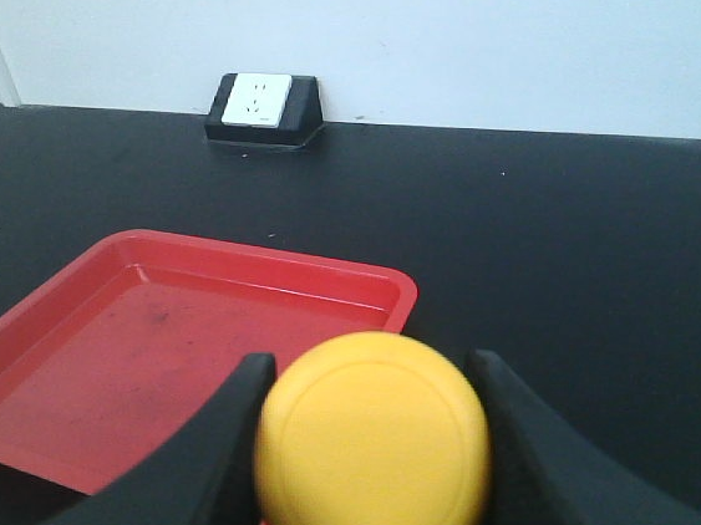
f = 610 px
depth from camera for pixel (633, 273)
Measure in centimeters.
55.3
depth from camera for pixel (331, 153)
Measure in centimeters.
81.9
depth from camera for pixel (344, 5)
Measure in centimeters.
80.3
